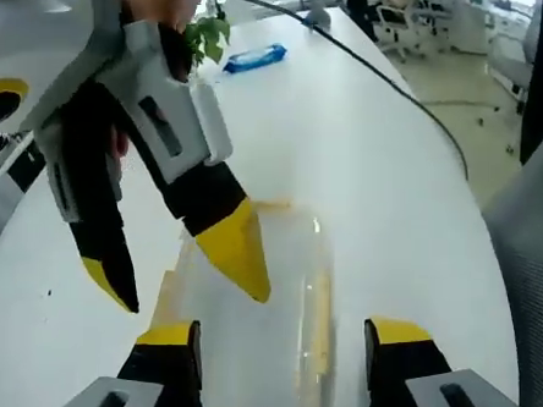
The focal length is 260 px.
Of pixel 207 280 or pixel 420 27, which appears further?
pixel 420 27

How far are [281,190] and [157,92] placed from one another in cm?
23.0

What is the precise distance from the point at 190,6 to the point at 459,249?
0.282 meters

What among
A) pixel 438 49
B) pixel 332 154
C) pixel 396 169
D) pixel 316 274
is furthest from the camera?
pixel 438 49

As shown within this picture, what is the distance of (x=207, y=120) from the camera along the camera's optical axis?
0.090 m

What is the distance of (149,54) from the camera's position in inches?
3.07

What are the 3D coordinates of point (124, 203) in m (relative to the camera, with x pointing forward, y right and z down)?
(0.375, -0.241, 0.001)

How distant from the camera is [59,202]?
4.31 inches

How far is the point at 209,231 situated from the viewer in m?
0.101

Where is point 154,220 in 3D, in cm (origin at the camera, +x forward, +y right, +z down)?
(32.7, -15.9, 2.3)

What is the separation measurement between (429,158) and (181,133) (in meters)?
0.305

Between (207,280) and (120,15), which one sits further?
(207,280)

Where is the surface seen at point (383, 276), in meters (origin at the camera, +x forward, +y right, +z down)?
(0.206, 0.097, 0.065)

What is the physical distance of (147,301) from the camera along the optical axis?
0.244 metres

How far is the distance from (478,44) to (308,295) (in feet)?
12.553

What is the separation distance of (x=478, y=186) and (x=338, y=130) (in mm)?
1267

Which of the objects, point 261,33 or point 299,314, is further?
point 261,33

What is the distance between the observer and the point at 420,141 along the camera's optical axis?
30.6cm

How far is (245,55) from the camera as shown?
68.5 centimetres

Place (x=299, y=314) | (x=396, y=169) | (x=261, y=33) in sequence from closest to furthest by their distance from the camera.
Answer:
1. (x=299, y=314)
2. (x=396, y=169)
3. (x=261, y=33)

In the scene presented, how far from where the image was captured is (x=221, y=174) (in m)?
0.100

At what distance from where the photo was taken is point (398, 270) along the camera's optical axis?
0.205 m

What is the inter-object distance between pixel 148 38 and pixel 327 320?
216mm
